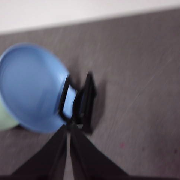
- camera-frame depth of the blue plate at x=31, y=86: 37.1 cm
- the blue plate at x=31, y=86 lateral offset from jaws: 8.0 cm left
